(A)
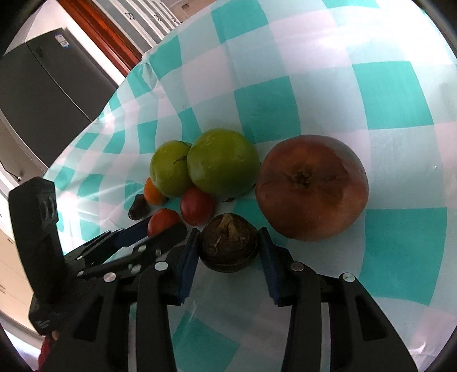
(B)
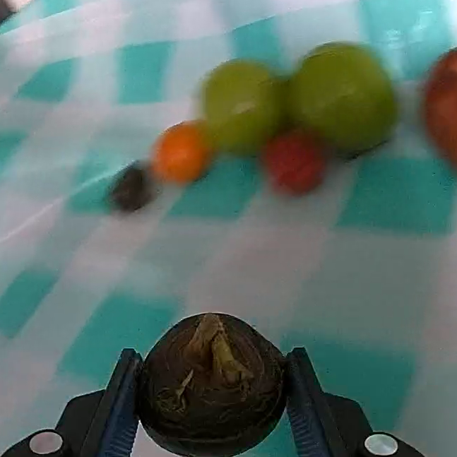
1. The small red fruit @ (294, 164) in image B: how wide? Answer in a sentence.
I'd estimate 0.033 metres.
